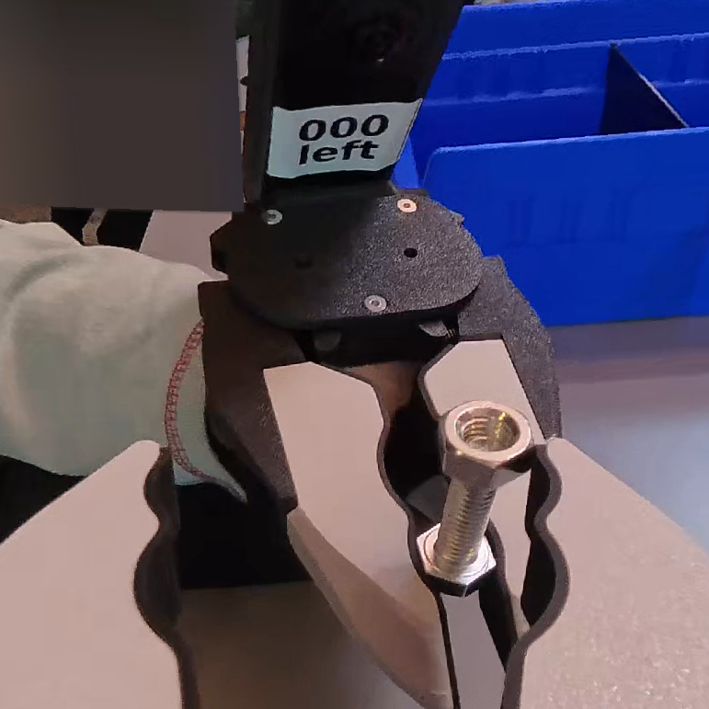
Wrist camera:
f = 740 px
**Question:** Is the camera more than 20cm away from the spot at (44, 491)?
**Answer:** Yep.

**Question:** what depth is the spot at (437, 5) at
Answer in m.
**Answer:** About 0.177m from the camera.

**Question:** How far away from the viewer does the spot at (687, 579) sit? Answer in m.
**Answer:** Roughly 0.089m from the viewpoint.

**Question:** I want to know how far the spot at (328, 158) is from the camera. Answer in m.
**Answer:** 0.220m from the camera.

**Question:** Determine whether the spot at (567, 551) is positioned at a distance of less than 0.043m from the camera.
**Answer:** Nope.

